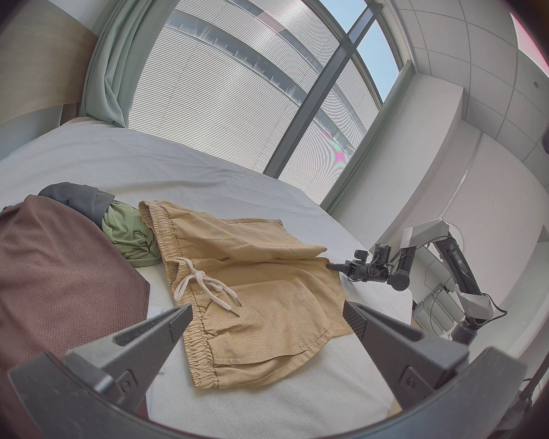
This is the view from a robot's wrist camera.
I need to know if the point at <248, 106> is closer than 2 m to the camera. Yes.
Which lies at a shorter distance from the camera: the point at <269, 288> or the point at <174, 334>? The point at <174, 334>.
Estimate the real-world distance between the point at <314, 324> and the point at <159, 137>. 1.199 m.
Nearer to camera: the point at <314, 324>, or the point at <159, 137>? The point at <314, 324>.
